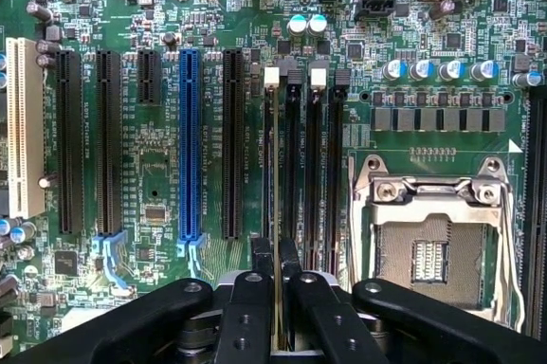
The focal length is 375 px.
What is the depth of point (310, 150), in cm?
17.7
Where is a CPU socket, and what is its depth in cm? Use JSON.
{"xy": [428, 242], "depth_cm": 17.7}
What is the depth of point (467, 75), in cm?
17.5
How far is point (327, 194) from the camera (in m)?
0.179
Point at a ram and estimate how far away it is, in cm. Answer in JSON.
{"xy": [274, 167], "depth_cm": 17.8}
